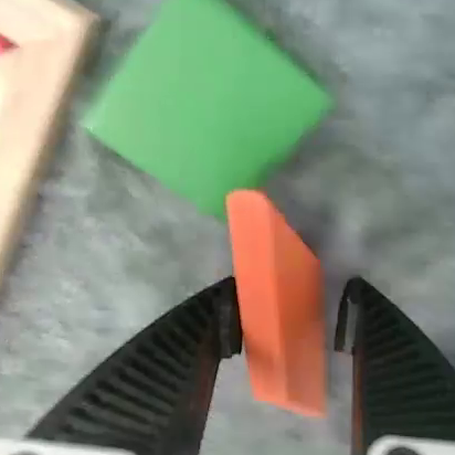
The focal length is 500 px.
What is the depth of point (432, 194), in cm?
11.3
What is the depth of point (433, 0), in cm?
9.6
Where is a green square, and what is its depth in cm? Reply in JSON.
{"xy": [204, 105], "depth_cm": 9.6}
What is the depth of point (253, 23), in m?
0.098
